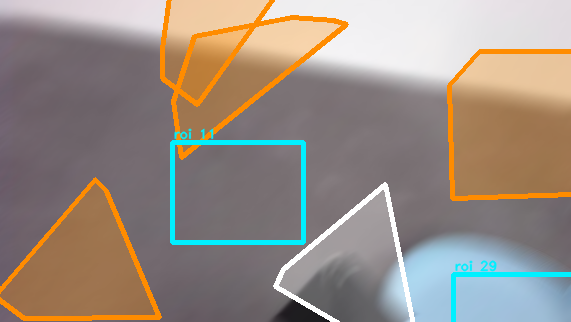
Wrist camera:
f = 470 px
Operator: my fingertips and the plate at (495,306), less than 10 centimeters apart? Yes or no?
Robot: no
